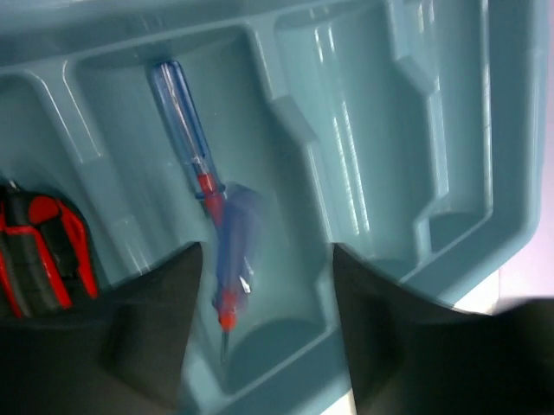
Input: If you push the red tools @ (44, 250) toward the centre of the photo, on which side of it are you, right or left?
Options: right | left
Output: left
Input: Sliding the sharp blue screwdriver @ (183, 112) straight sideways out of the frame, which way is the longer trip, left or right?
Options: left | right
Output: right
Input: For a grab at the centre of this view, which way would the grab be too far relative to the tray @ (451, 226), left or right?
Options: left | right
Output: left
Input: Should a hand pushing the sharp blue screwdriver @ (183, 112) toward the gripper rest on its left side, camera's view?
Options: no | yes
Output: yes
Input: After a quarter turn clockwise of the image, which of the sharp blue screwdriver @ (183, 112) or the red tools @ (44, 250) lies closer to the left edge?
Options: the red tools | the sharp blue screwdriver
Output: the red tools
